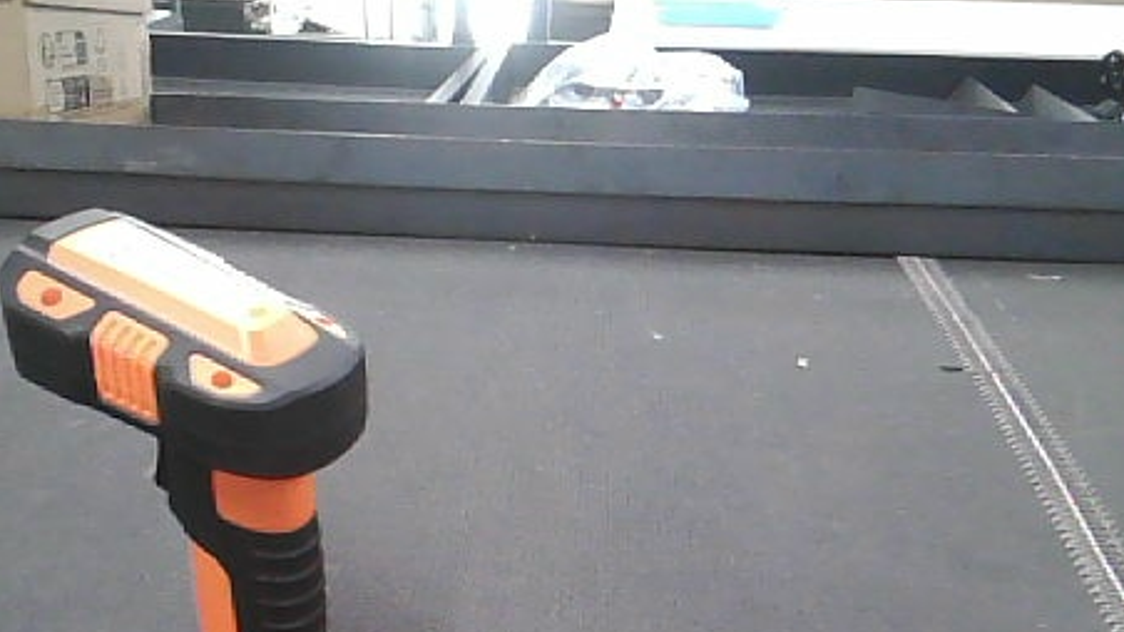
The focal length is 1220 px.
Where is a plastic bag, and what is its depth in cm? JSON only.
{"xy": [605, 73], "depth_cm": 161.6}
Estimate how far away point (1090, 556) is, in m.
0.566
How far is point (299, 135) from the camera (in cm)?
92.8
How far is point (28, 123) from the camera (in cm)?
93.9
